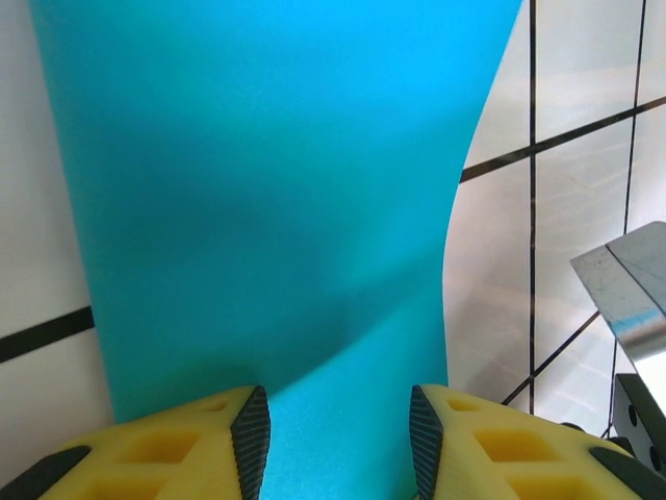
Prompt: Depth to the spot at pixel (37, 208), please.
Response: Approx. 63 mm

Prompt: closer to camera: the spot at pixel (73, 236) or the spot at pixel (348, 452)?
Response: The spot at pixel (73, 236)

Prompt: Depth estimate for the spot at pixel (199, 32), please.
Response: Approx. 72 mm

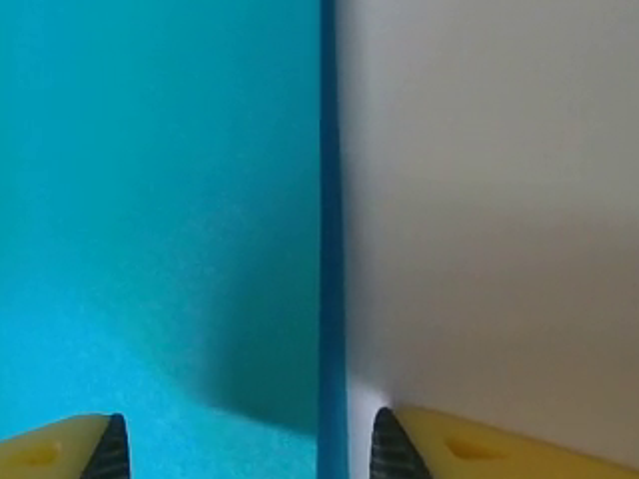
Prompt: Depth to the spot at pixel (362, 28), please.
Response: Approx. 76 mm

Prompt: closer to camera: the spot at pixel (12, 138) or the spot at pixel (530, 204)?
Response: The spot at pixel (530, 204)

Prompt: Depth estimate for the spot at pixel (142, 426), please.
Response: Approx. 125 mm

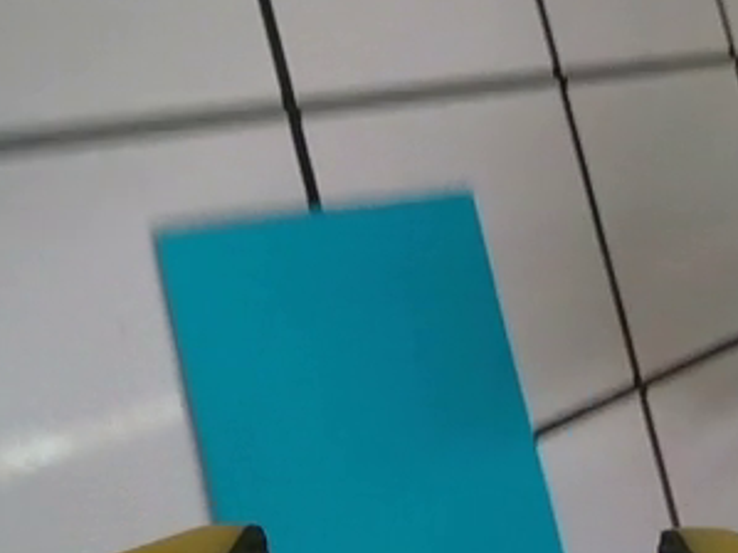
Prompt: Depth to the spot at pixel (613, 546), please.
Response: Approx. 287 mm

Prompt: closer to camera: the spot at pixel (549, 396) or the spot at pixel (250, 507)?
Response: The spot at pixel (250, 507)

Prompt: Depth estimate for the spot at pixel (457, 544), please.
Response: Approx. 255 mm

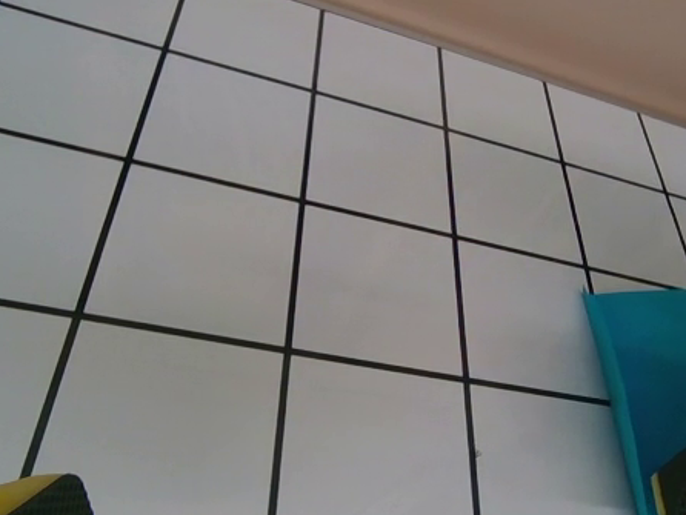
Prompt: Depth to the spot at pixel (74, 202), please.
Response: Approx. 321 mm

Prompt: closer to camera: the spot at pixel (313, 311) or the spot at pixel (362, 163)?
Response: The spot at pixel (313, 311)

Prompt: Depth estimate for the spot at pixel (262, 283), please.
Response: Approx. 326 mm

